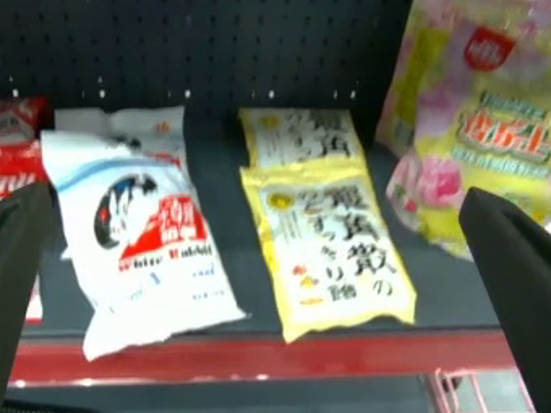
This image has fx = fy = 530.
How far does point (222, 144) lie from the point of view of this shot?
587 mm

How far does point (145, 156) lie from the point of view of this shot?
469 mm

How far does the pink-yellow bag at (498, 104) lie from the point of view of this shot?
464 mm

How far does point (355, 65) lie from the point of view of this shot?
605 mm

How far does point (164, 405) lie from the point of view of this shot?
752 mm

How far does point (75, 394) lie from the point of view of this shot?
739 mm

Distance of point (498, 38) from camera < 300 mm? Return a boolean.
false

